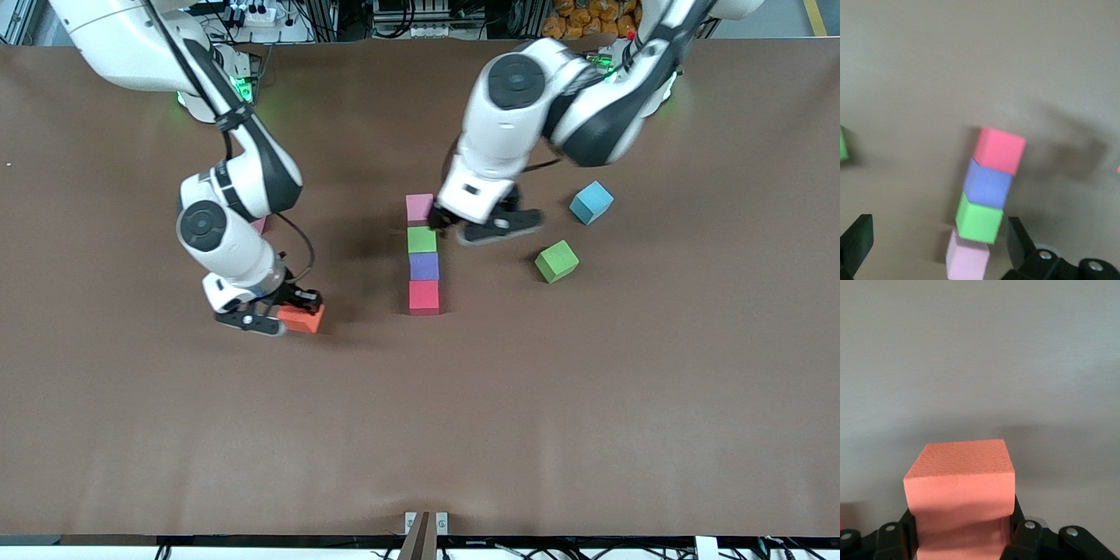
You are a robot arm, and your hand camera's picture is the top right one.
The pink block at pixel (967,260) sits 241 millimetres from the gripper's fingertips.
